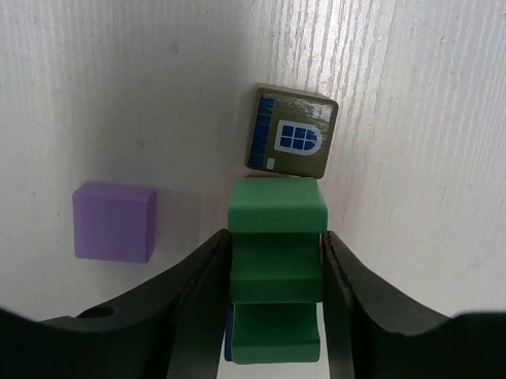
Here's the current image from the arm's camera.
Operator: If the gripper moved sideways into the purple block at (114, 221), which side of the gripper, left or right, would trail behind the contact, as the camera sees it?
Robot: right
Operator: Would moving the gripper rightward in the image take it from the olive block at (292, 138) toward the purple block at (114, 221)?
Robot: no
